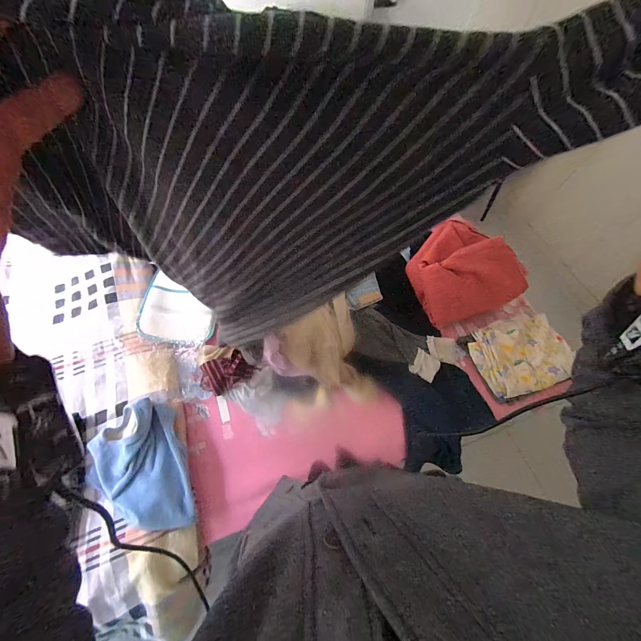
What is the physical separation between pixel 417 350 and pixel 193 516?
2.350ft

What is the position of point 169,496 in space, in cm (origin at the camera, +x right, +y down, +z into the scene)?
(-33.9, 39.5, 64.3)

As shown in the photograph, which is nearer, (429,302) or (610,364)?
(610,364)

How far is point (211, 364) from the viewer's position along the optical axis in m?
0.772

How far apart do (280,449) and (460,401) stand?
0.538 m

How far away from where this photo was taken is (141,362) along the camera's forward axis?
2.499 ft

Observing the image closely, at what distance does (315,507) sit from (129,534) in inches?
24.33

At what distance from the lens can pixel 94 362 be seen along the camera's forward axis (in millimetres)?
767

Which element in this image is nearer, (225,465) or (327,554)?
(327,554)

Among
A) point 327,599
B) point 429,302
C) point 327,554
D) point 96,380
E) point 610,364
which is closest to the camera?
point 327,599

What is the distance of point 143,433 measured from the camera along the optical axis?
68.2 cm

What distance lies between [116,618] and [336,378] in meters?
0.678

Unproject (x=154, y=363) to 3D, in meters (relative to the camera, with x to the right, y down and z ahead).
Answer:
(-0.448, 0.114, 0.770)

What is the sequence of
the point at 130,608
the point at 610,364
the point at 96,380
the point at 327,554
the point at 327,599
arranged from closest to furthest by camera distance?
the point at 327,599 → the point at 327,554 → the point at 610,364 → the point at 130,608 → the point at 96,380

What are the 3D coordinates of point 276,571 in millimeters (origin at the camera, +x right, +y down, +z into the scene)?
(-30, 172, 197)

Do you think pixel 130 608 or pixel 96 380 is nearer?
pixel 130 608

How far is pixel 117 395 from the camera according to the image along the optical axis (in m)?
0.746

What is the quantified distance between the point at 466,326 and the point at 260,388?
0.737 metres

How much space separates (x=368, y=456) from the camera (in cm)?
76.3

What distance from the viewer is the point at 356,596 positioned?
0.540ft

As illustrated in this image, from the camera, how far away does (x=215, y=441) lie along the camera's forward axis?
0.774 meters

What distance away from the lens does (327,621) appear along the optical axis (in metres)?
0.158

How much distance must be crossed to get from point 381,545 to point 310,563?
0.049 meters
